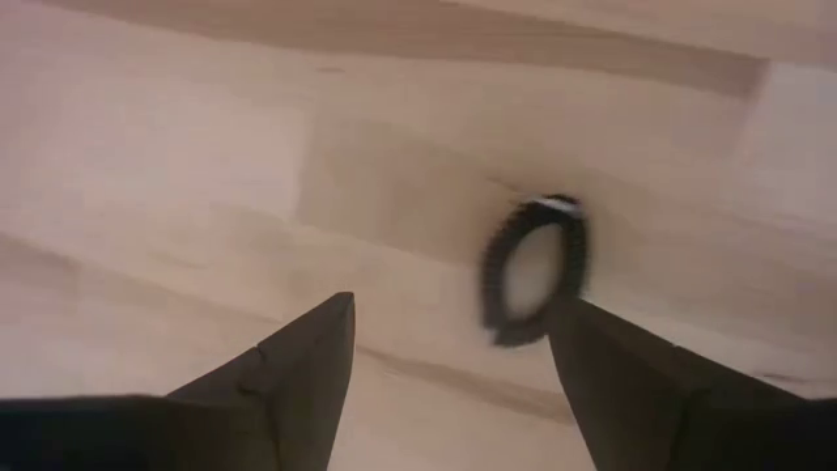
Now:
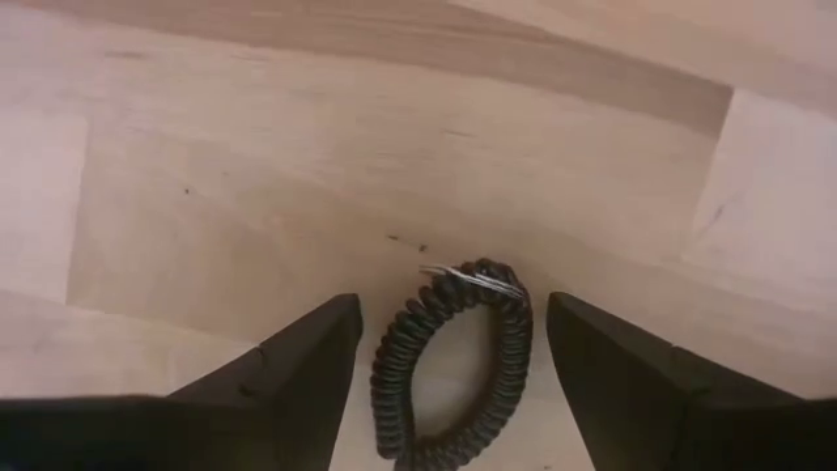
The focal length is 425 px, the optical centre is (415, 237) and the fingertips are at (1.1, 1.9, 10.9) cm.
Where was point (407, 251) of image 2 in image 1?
[502, 190]
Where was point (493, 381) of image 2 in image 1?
[565, 278]
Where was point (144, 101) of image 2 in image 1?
[338, 98]
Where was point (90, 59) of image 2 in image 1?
[307, 73]
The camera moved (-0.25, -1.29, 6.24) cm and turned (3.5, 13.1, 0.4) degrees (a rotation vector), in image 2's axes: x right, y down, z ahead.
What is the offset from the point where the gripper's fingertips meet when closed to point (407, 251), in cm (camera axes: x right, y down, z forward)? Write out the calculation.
In image 1: (502, 190)
Lens distortion: small
Corrected for the turn = (502, 190) rotated by (-3.5, -13.1, -0.4) degrees = (403, 217)
Disparity in y = 217 - 251 = -34 px
Pixels from centre = 217 - 237 = -20 px
Depth = (focal length * move down - pixels from centre * move ahead) / disparity = (425 * (-1.29) - (-20) * 6.24) / (-34) = (-548.25 - (-124.8)) / (-34) = -423.45 / (-34) = 12.5 cm
Right of the camera = (x - centre x) * depth / focal length = (407 - 415) * 12.5 / 425 = -0.2 cm
Down from the camera = (y - centre y) * depth / focal length = (251 - 237) * 12.5 / 425 = 0.4 cm
Offset = (right, down, depth) - fingertips = (-0.2, 0.4, 12.5) - (1.1, 1.9, 10.9) = (-1.3, -1.5, 1.6) cm
If I closed now, would that point be between the fingertips? no
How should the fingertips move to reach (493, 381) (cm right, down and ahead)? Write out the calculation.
In image 1: (565, 278)
Lens distortion: small
Corrected for the turn = (565, 278) rotated by (-3.5, -13.1, -0.4) degrees = (463, 301)
Disparity in y = 301 - 381 = -80 px
Pixels from centre = 301 - 237 = 64 px
Depth = (focal length * move down - pixels from centre * move ahead) / disparity = (425 * (-1.29) - 64 * 6.24) / (-80) = (-548.25 - 399.36) / (-80) = -947.61 / (-80) = 11.8 cm
Right of the camera = (x - centre x) * depth / focal length = (493 - 415) * 11.8 / 425 = 2.2 cm
Down from the camera = (y - centre y) * depth / focal length = (381 - 237) * 11.8 / 425 = 4.0 cm
Offset = (right, down, depth) - fingertips = (2.2, 4.0, 11.8) - (1.1, 1.9, 10.9) = (1.1, 2.1, 0.9) cm
If I closed now, would that point be between the fingertips? no
